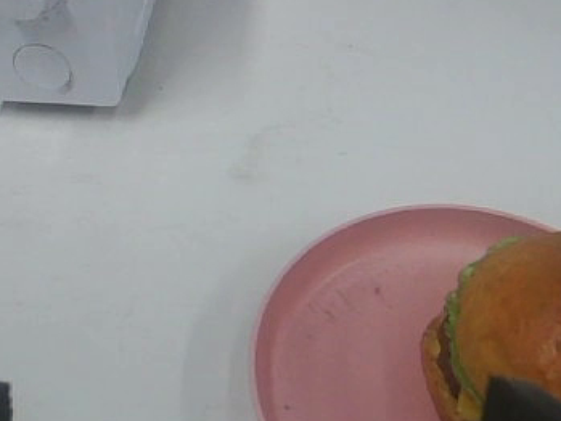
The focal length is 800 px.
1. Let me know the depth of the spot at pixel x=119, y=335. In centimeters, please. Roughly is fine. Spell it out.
forty-two centimetres
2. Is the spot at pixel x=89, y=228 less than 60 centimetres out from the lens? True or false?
true
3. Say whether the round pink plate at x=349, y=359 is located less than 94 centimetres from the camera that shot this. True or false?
true
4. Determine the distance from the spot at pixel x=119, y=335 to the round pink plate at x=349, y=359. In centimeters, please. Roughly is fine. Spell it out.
twelve centimetres
